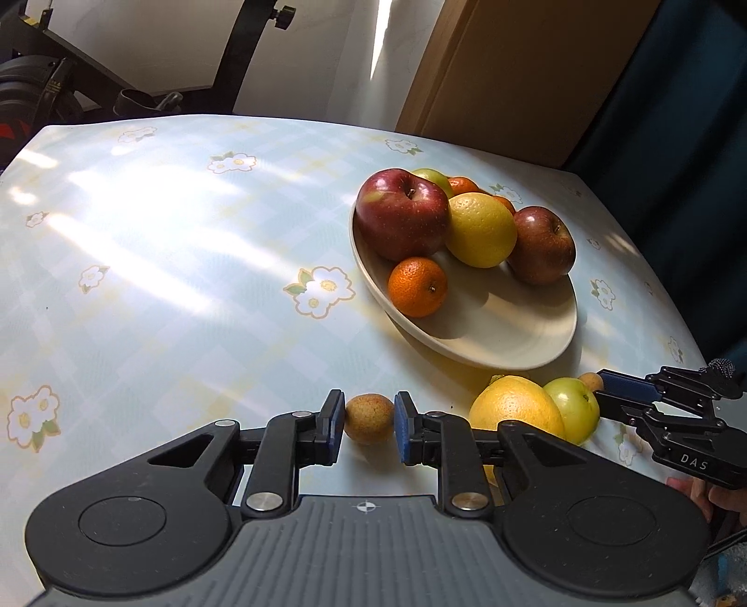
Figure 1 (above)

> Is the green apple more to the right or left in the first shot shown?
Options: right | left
right
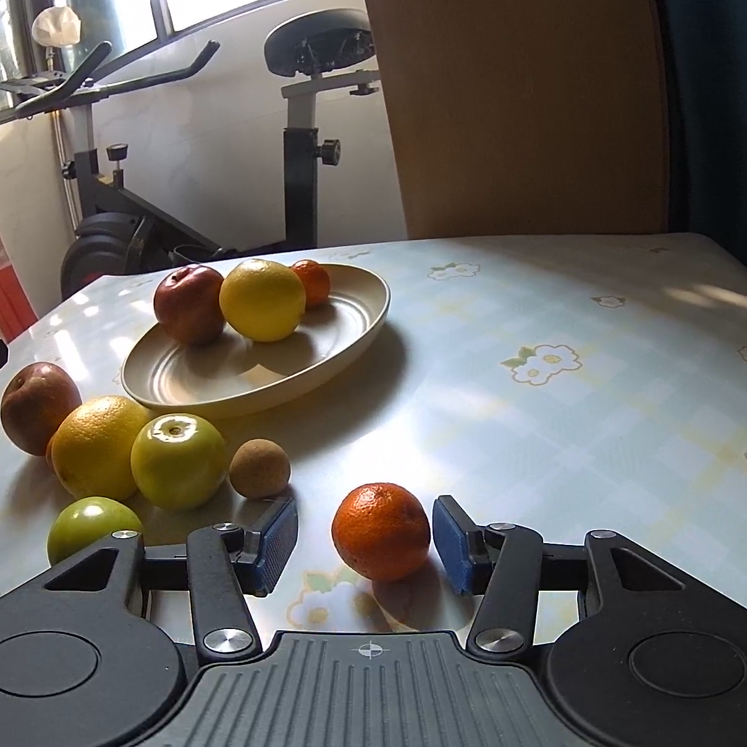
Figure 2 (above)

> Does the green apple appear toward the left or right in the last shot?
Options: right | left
left
